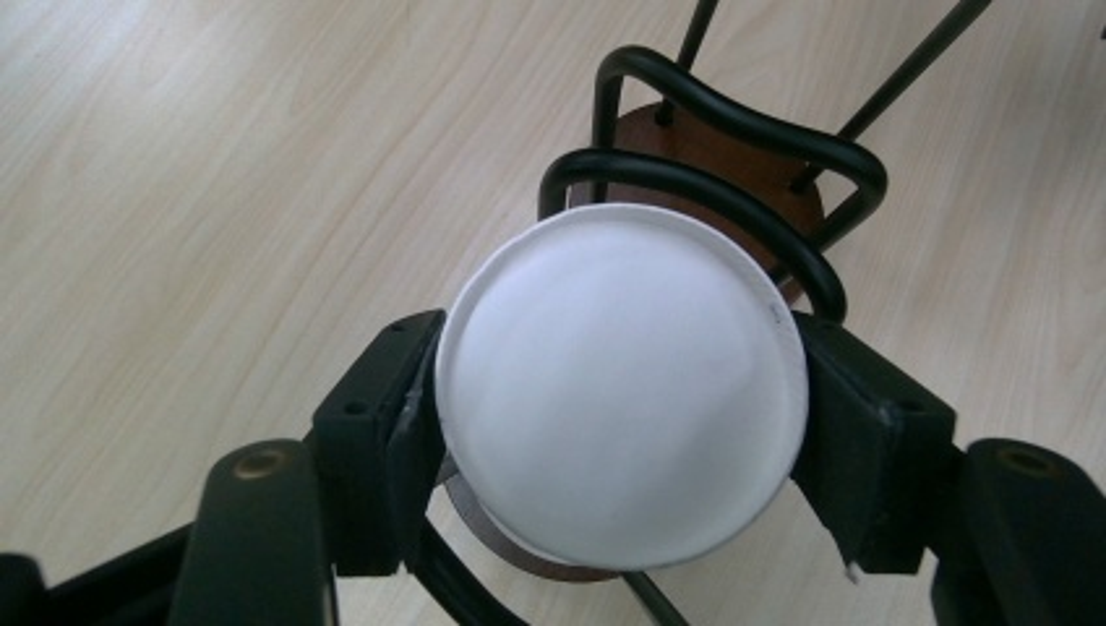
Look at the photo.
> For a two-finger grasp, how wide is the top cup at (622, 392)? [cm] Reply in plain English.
Maybe 5.2 cm.
